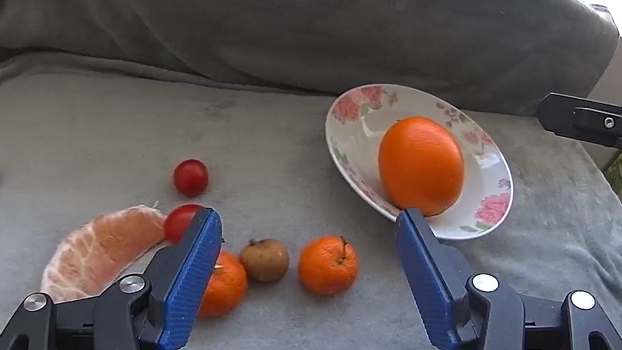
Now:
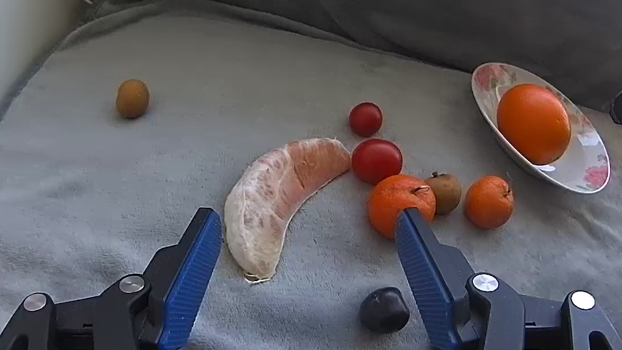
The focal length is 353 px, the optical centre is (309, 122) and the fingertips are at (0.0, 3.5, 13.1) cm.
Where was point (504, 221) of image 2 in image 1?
[346, 287]
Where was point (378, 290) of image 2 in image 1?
out of view
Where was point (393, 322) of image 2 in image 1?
out of view
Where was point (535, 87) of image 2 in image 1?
[411, 119]
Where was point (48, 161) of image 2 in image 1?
out of view
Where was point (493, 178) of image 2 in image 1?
[327, 242]
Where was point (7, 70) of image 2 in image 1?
out of view
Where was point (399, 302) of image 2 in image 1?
out of view
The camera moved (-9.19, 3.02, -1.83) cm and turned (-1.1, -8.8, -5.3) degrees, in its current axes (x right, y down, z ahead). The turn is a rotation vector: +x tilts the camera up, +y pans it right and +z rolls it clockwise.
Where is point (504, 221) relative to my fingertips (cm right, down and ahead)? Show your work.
Match in image 1: (346, 287)
Lens distortion: too large to triangulate
Depth by eye ≈ 20.6 cm
Right of the camera ≈ 13.2 cm
Down from the camera ≈ 6.7 cm
Offset = (right, down, depth) − fingertips = (13.2, 6.7, 20.6) − (0.0, 3.5, 13.1) = (13.2, 3.2, 7.5) cm
Between the fingers? no
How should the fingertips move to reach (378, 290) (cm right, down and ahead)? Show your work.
Match in image 1: out of view, so can't triangulate
Depth by eye ≈ 15.9 cm
Right of the camera ≈ 3.4 cm
Down from the camera ≈ 8.4 cm
Offset = (right, down, depth) − fingertips = (3.4, 8.4, 15.9) − (0.0, 3.5, 13.1) = (3.4, 4.9, 2.8) cm
Between the fingers? no
